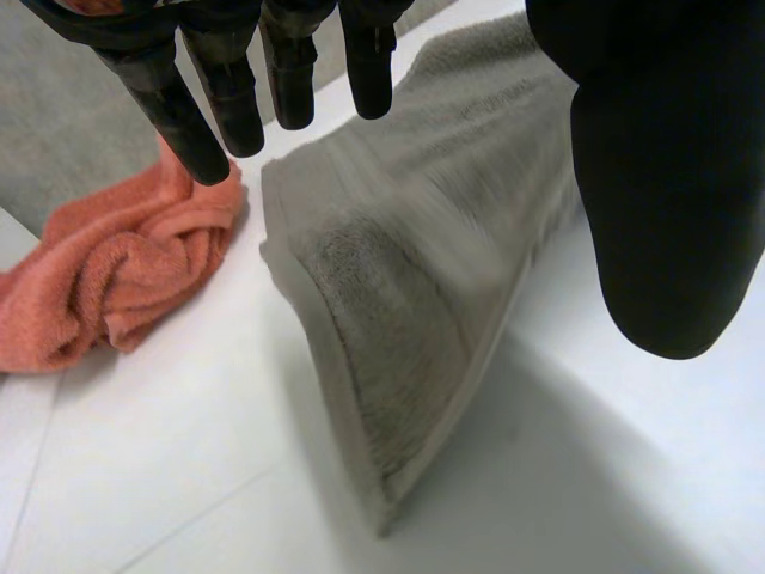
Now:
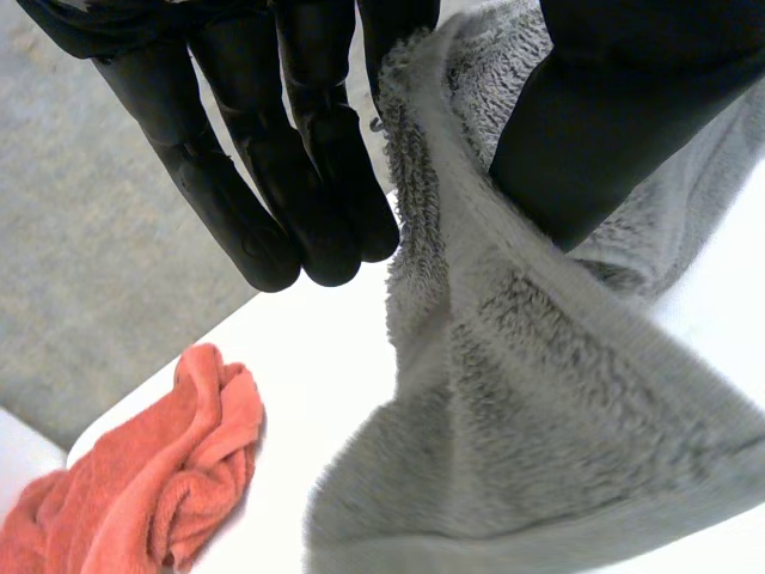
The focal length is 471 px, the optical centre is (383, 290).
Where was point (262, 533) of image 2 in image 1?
[211, 317]
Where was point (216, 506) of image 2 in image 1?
[159, 277]
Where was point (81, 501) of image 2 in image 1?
[26, 266]
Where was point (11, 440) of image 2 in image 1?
[6, 237]
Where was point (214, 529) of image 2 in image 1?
[165, 310]
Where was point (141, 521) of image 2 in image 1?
[63, 274]
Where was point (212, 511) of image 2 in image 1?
[153, 282]
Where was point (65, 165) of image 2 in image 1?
out of view
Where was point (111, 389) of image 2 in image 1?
hidden
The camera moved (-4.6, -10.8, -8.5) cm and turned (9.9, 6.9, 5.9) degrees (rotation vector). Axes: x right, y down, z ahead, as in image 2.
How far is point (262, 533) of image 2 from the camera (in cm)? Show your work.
In image 1: (211, 317)
Lens distortion: small
With the camera's turn undone = (211, 317) rotated by (-9.9, -6.9, -5.9) degrees = (146, 426)
Disparity in x = 146 - 262 = -116 px
Pixels from centre = 146 - 383 = -237 px
Depth = (focal length * move right - pixels from centre * move ahead) / disparity = (471 * (-4.6) - (-237) * (-8.5)) / (-116) = (-2166.6 - 2014.5) / (-116) = -4181.1 / (-116) = 36.0 cm
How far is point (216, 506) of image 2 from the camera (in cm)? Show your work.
In image 1: (159, 277)
Lens distortion: small
With the camera's turn undone = (159, 277) rotated by (-9.9, -6.9, -5.9) degrees = (85, 389)
Disparity in x = 85 - 216 = -131 px
Pixels from centre = 85 - 383 = -298 px
Depth = (focal length * move right - pixels from centre * move ahead) / disparity = (471 * (-4.6) - (-298) * (-8.5)) / (-131) = (-2166.6 - 2533) / (-131) = -4699.6 / (-131) = 35.9 cm
